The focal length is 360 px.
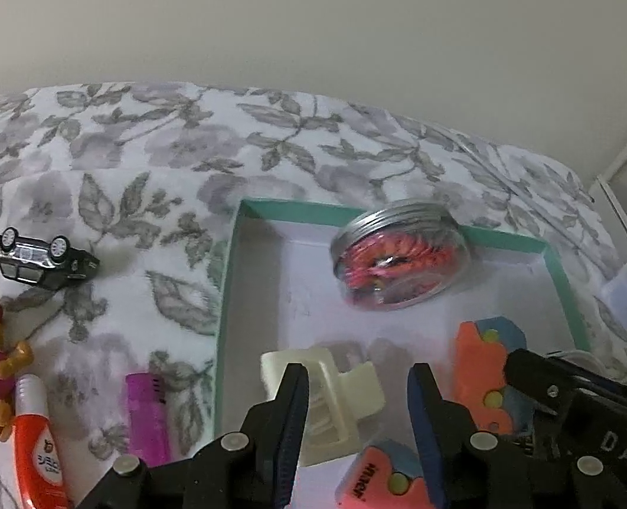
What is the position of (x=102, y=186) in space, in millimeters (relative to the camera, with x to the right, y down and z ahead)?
(-150, -50, 223)

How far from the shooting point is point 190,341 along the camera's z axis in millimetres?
180

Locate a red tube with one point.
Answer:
[39,467]

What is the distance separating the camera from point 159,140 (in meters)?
0.268

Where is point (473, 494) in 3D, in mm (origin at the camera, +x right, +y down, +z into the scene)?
(32, 50, 58)

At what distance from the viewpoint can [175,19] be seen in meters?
0.293

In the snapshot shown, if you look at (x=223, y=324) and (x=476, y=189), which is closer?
(x=223, y=324)

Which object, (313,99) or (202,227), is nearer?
(202,227)

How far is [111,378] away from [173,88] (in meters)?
0.281

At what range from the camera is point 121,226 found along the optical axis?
212 millimetres

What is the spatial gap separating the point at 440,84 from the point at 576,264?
0.237 m

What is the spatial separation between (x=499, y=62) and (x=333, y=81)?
187 mm

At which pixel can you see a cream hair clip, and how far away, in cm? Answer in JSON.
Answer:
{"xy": [350, 388], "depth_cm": 15.3}

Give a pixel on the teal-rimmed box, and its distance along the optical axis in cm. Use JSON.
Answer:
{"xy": [228, 290], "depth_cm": 18.0}

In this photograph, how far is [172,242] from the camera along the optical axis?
21.2cm

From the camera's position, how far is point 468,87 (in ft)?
1.148

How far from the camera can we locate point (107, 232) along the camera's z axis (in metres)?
0.208

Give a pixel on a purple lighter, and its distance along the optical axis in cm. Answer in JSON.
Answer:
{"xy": [147, 417], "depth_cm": 14.4}

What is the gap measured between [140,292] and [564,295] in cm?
28.5

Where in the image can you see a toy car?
[39, 260]

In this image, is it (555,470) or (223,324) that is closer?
(555,470)

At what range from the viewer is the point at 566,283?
220 mm
